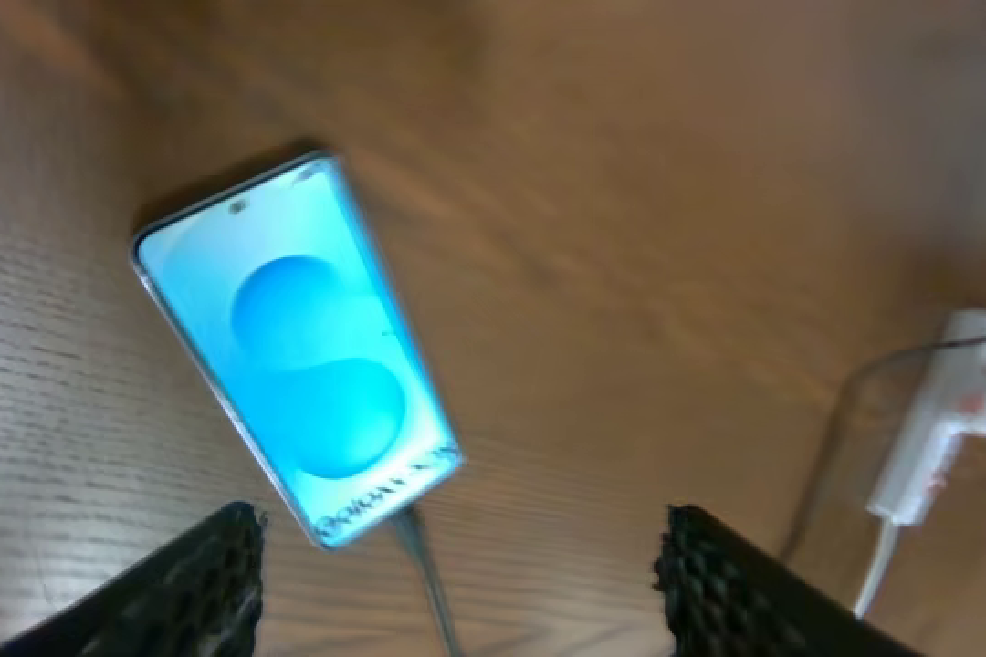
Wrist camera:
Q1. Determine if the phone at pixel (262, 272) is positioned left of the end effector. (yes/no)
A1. Yes.

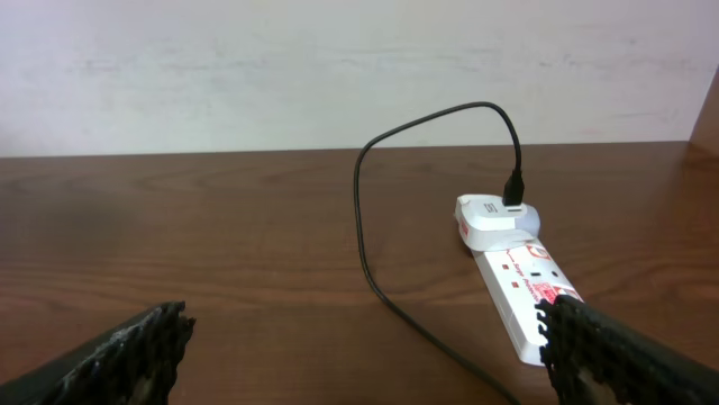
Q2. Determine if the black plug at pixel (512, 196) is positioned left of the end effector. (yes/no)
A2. No.

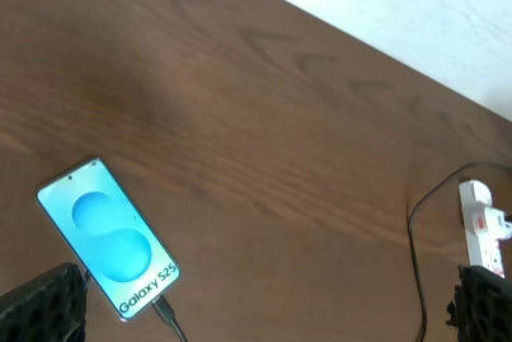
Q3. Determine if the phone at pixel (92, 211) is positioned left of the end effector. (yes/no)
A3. Yes.

